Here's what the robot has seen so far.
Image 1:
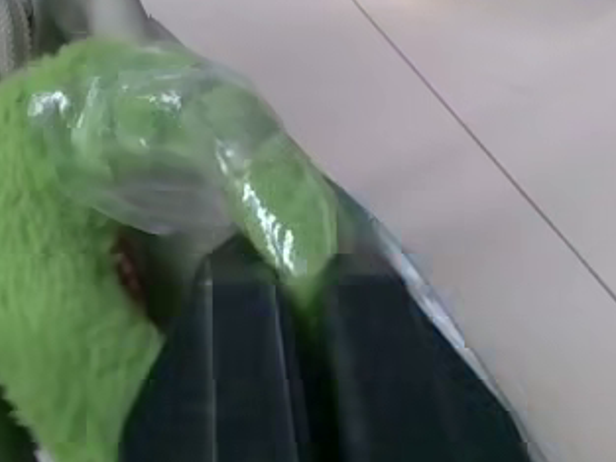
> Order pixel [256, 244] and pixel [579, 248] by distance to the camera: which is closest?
pixel [256, 244]
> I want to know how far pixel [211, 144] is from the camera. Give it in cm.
about 9.2 cm
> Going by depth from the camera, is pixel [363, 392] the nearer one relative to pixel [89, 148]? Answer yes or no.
yes
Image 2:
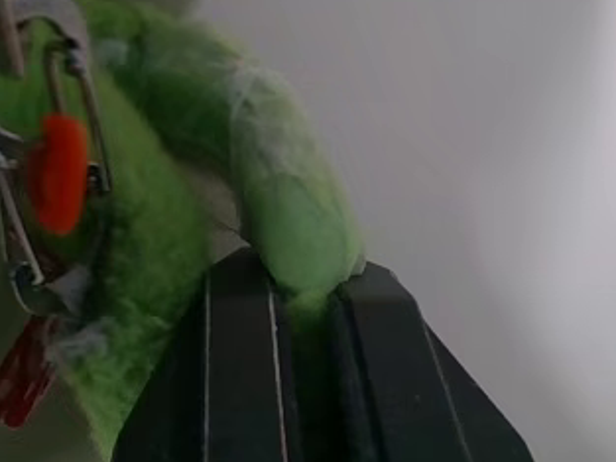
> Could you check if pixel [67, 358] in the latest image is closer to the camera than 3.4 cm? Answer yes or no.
no
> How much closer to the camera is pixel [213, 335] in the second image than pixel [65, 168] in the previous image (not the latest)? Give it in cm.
2.4 cm
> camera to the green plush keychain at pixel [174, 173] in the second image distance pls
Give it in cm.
about 8.8 cm
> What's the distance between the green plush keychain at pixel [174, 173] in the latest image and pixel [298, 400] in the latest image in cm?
about 2.9 cm
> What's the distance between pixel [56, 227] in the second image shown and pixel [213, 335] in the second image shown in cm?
about 2.3 cm
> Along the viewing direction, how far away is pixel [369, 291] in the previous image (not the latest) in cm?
about 7.6 cm
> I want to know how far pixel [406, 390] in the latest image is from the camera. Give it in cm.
about 6.8 cm
